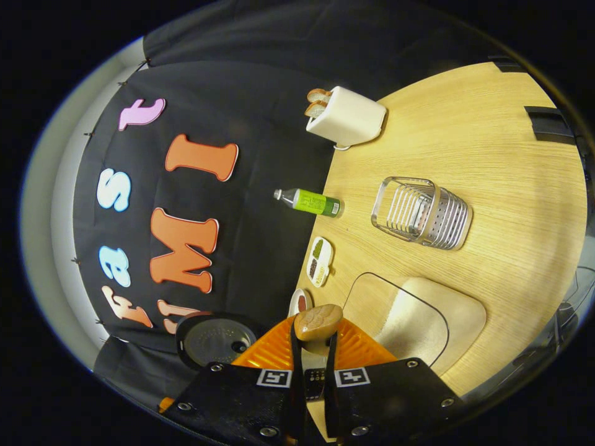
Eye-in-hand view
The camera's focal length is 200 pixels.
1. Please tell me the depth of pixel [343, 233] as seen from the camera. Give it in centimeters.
I'd estimate 58.3 centimeters.
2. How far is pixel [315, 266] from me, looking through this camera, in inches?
Around 26.2 inches.
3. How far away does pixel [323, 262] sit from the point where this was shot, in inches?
Around 24.3 inches.
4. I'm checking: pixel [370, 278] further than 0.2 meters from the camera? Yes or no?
Yes.
